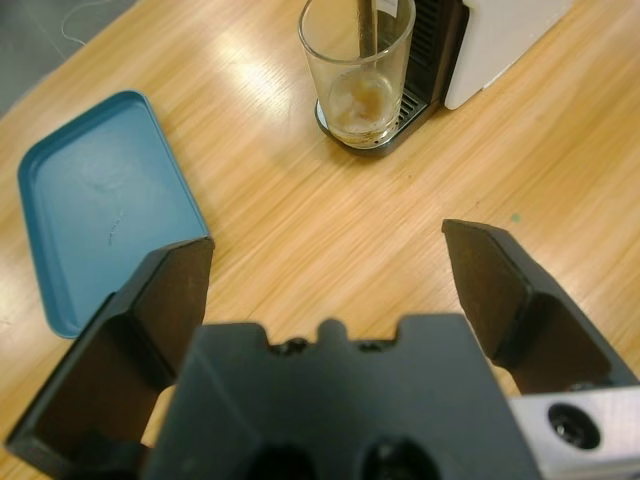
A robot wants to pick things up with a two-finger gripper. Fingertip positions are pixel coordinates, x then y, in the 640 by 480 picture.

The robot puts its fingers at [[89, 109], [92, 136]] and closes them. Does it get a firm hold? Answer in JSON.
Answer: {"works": true}

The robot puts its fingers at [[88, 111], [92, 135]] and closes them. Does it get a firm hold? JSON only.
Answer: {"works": true}

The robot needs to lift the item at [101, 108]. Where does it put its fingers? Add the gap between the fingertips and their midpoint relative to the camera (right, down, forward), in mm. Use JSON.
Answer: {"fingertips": [[11, 205], [51, 187]], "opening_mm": 53, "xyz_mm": [-324, -69, 317]}

